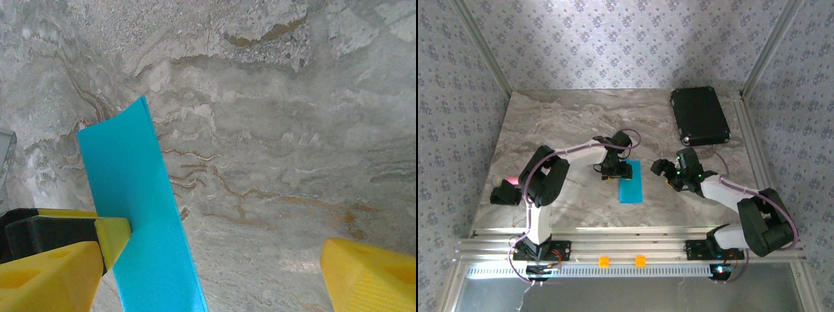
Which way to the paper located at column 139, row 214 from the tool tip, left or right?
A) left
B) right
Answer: A
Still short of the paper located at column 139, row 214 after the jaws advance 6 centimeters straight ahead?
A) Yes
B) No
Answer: A
